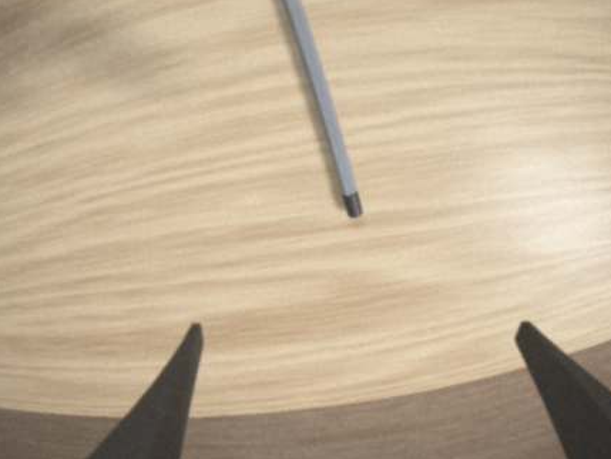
[request] Determine whether the spot at (386, 29) or the spot at (168, 215) is closer to the camera. Answer in JSON.
[reply] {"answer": "spot at (386, 29)"}
[request] So how far away from us is the spot at (136, 391) in this picture in centimetres? Answer in JSON.
[reply] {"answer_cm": 30.0}
[request] Say which is nearer to the lens: the spot at (222, 268) or the pencil seen at (318, 87). Answer in JSON.
[reply] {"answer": "pencil seen at (318, 87)"}
[request] Between the pencil seen at (318, 87) and the spot at (386, 29), how far is it in centimetres? Answer in JSON.
[reply] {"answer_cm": 4.8}
[request] Can you tell if the spot at (57, 381) is closer to the camera than the spot at (81, 217)? Answer in JSON.
[reply] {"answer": false}
[request] I need to know if the spot at (355, 454) is closer than 300 cm to the camera. Answer in JSON.
[reply] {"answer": true}
[request] Calculate the distance from the spot at (81, 217) to the spot at (57, 381). Measure in centimetres. Answer in JSON.
[reply] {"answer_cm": 18.8}
